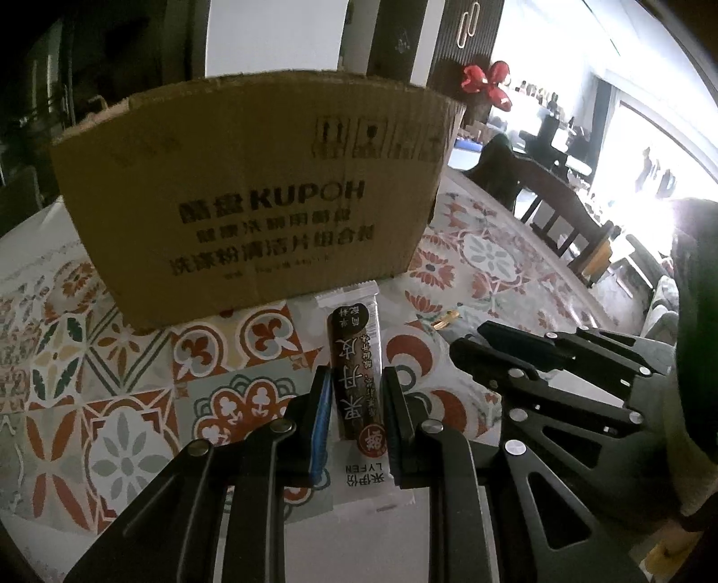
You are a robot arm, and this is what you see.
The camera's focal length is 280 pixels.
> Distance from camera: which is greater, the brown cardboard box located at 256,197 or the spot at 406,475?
the brown cardboard box located at 256,197
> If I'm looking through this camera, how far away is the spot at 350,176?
14.1 cm
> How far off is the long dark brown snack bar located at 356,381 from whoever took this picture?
11.7 cm
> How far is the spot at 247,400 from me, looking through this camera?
15.1 cm
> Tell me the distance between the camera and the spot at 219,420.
13.9 cm
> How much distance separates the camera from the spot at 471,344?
13.9 cm
